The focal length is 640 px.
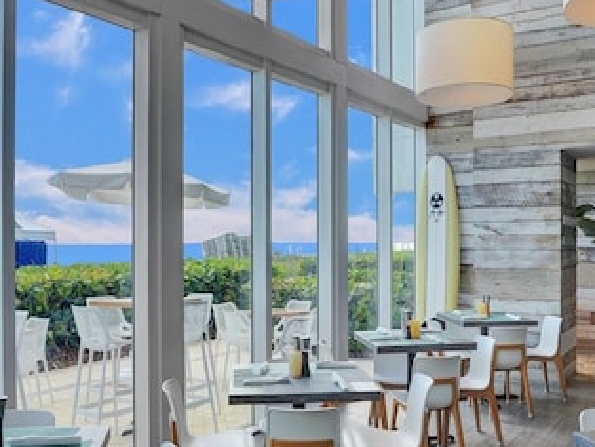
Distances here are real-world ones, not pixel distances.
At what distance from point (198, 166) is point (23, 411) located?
8.12 ft

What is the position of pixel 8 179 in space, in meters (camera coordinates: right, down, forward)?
(-1.59, -0.23, 3.56)

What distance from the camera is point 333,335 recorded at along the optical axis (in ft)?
21.4

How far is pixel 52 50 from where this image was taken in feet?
13.3

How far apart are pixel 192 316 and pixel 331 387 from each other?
1.62 metres

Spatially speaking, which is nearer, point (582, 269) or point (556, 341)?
point (556, 341)

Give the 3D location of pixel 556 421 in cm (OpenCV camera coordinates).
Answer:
(240, 184, 581)

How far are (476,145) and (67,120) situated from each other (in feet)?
16.7

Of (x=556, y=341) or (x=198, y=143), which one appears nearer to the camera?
(x=198, y=143)

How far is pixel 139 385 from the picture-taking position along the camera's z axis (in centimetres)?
434

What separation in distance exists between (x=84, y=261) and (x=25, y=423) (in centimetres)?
149

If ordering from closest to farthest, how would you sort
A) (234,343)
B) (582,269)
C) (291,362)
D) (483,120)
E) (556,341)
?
(291,362), (234,343), (556,341), (483,120), (582,269)

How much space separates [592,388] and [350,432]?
15.4ft

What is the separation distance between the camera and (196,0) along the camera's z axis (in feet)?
15.8

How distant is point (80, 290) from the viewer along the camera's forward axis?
4193mm

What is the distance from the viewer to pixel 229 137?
5.35 m

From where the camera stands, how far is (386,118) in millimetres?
7619

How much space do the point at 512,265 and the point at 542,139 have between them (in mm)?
1450

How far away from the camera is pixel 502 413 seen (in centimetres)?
614

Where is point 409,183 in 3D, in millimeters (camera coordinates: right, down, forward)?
(1411, -485, 8118)

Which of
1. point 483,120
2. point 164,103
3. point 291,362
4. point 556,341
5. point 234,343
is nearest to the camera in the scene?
point 291,362

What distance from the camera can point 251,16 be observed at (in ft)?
17.9

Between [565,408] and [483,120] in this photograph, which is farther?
[483,120]
